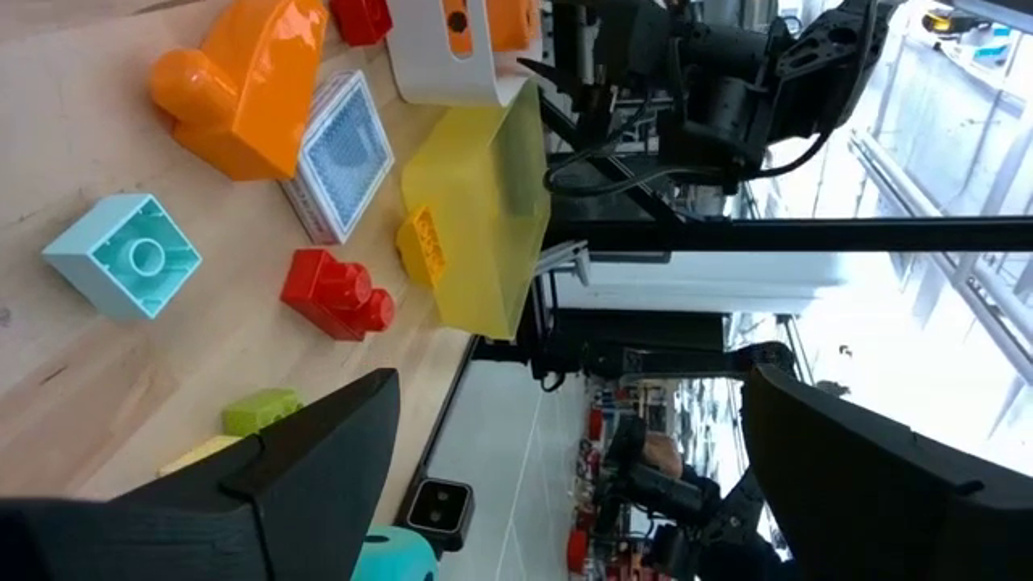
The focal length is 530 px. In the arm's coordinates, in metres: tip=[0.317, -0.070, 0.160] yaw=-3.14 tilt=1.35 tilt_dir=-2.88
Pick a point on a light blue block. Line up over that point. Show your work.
Light blue block: pixel (123, 255)
Going straight down, the gripper lands: left of the picture
Error right in the picture ≈ 0.031 m
Error up in the picture ≈ 0.027 m
Picture right, in the arm's axes = (cos(yaw), sin(yaw)) = (cos(-3.14), sin(-3.14)) = (-1.000, -0.002)
Picture up, in the arm's axes = (-sin(yaw), cos(yaw)) = (0.002, -1.000)
Move = error right × picture right + error up × picture up = 0.031 × (-1.000, -0.002) + 0.027 × (0.002, -1.000) = (-0.031, -0.027) m
Target = tip + move = (0.317, -0.070) + (-0.031, -0.027) = (0.286, -0.097) m
Distance to move = √((-0.031)² + (-0.027)²) = 0.041 m
Lined up before moving (within 0.02 m)? 0.041 ≥ 0.02, so no
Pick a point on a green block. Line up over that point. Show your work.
Green block: pixel (267, 405)
Going straight down, the gripper lands: left of the picture
Error right in the picture ≈ 0.099 m
Error up in the picture ≈ -0.045 m
Picture right, in the arm's axes = (cos(yaw), sin(yaw)) = (cos(-3.14), sin(-3.14)) = (-1.000, -0.002)
Picture up, in the arm's axes = (-sin(yaw), cos(yaw)) = (0.002, -1.000)
Move = error right × picture right + error up × picture up = 0.099 × (-1.000, -0.002) + (-0.045) × (0.002, -1.000) = (-0.099, 0.045) m
Target = tip + move = (0.317, -0.070) + (-0.099, 0.045) = (0.218, -0.025) m
Distance to move = √((-0.099)² + 0.045²) = 0.109 m
Lined up before moving (within 0.02 m)? 0.109 ≥ 0.02, so no
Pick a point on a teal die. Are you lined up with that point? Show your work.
Teal die: pixel (396, 557)
Going straight down, the gripper lands: left of the picture
Error right in the picture ≈ 0.117 m
Error up in the picture ≈ -0.124 m
Picture right, in the arm's axes = (cos(yaw), sin(yaw)) = (cos(-3.14), sin(-3.14)) = (-1.000, -0.002)
Picture up, in the arm's axes = (-sin(yaw), cos(yaw)) = (0.002, -1.000)
Move = error right × picture right + error up × picture up = 0.117 × (-1.000, -0.002) + (-0.124) × (0.002, -1.000) = (-0.117, 0.124) m
Target = tip + move = (0.317, -0.070) + (-0.117, 0.124) = (0.200, 0.054) m
Distance to move = √((-0.117)² + 0.124²) = 0.170 m
Lined up (within 0.02 m)? 0.170 ≥ 0.02, so no
